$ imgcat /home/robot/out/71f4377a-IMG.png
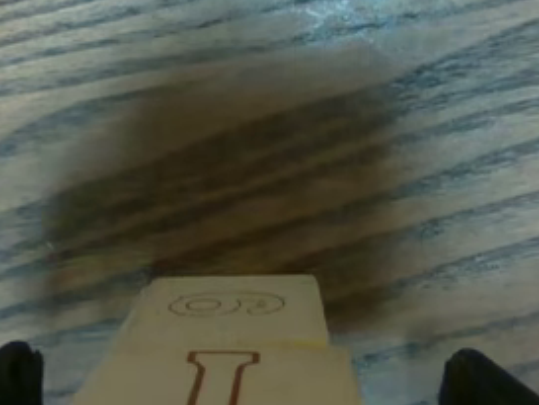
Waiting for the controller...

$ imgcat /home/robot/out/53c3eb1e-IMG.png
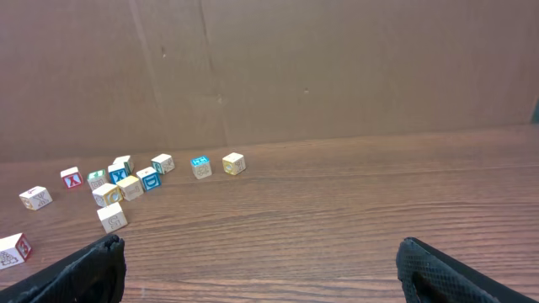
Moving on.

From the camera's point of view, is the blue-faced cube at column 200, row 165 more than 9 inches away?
yes
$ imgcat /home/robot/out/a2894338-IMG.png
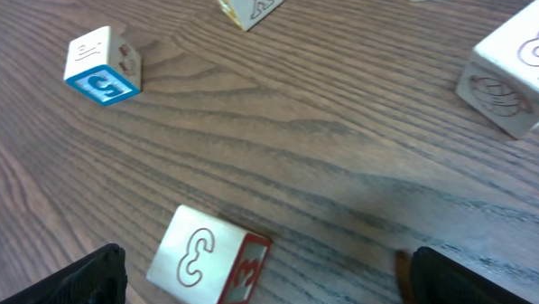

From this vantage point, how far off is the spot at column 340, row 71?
5.8 inches
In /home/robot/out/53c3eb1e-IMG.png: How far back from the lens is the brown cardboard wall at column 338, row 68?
21.7 inches
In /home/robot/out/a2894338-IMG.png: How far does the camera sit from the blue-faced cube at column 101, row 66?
6.4 inches
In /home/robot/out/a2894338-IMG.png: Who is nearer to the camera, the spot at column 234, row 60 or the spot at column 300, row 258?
the spot at column 300, row 258
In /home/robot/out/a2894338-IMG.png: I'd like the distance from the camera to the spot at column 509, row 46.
3.7 inches
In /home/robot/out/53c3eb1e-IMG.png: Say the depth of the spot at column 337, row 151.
21.9 inches
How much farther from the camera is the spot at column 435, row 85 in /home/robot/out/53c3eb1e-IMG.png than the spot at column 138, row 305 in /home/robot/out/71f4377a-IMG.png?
17.7 inches
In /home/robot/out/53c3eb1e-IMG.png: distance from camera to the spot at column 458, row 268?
2.7 inches
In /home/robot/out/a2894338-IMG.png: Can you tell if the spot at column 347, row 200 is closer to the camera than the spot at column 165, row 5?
yes
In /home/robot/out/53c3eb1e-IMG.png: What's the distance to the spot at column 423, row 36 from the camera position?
20.2 inches
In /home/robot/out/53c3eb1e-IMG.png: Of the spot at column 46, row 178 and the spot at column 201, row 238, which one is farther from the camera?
the spot at column 46, row 178
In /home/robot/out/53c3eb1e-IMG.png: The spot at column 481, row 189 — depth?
15.6 inches
